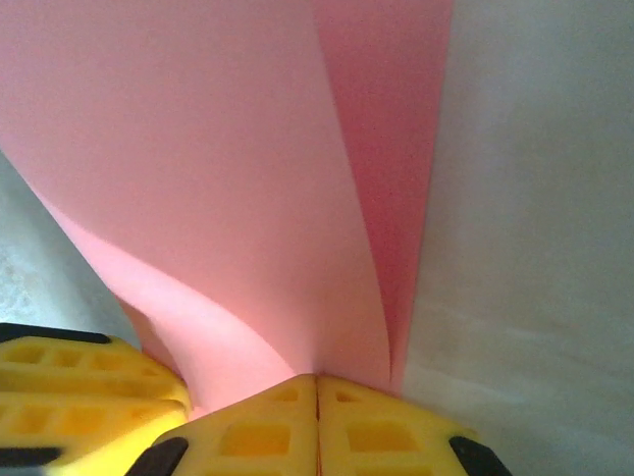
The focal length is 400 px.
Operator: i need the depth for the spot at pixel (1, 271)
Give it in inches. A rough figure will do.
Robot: 9 in.
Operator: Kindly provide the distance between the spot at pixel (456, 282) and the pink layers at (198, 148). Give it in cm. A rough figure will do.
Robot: That's roughly 6 cm.
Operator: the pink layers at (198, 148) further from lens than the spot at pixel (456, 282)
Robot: yes
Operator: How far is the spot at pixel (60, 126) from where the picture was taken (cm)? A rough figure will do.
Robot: Estimated at 12 cm.
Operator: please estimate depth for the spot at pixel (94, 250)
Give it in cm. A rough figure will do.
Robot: 14 cm, roughly.
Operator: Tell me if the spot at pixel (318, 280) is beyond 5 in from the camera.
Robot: no
